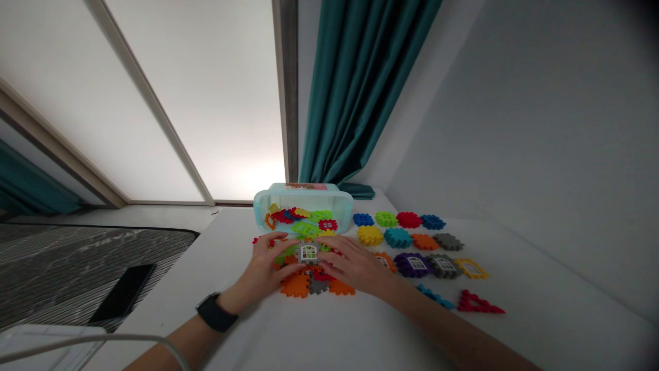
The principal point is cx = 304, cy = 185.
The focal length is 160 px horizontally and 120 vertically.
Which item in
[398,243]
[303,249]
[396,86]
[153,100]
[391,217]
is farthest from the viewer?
[153,100]

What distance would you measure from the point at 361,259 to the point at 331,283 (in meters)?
0.133

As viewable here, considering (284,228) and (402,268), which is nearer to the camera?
(402,268)

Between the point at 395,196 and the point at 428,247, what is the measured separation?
846mm

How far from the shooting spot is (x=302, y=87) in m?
0.776

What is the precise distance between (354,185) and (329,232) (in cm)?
77.0

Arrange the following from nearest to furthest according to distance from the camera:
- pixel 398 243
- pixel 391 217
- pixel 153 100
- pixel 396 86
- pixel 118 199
pixel 398 243, pixel 391 217, pixel 396 86, pixel 153 100, pixel 118 199

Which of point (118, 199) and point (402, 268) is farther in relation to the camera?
point (118, 199)

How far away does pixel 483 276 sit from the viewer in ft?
1.169

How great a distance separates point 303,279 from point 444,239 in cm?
39.7

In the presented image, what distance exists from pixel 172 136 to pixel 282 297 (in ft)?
4.157

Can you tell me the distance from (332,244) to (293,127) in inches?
32.67

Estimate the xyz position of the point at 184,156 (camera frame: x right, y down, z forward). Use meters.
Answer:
(-0.853, -0.272, 1.139)

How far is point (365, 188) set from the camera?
3.713 feet

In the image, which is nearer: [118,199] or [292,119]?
[292,119]

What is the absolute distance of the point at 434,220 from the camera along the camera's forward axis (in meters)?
0.490

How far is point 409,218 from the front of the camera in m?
0.486

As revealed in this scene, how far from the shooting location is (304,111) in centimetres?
84.9

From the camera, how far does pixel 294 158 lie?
1.042 meters

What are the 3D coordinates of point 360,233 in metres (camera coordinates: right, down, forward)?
(0.149, 0.172, 0.428)

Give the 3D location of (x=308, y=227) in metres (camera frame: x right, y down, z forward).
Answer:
(0.010, 0.160, 0.453)

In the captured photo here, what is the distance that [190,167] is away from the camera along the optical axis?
1226mm

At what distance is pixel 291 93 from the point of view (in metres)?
0.778
